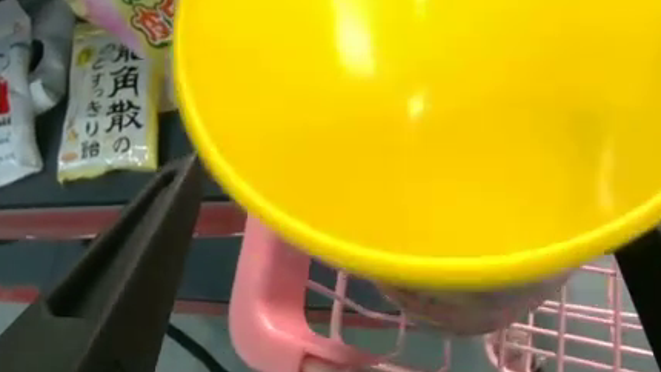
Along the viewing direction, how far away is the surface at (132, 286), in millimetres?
84 mm

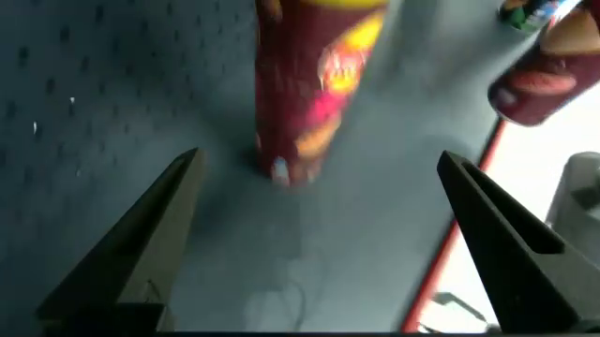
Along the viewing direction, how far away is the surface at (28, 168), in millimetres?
209 mm

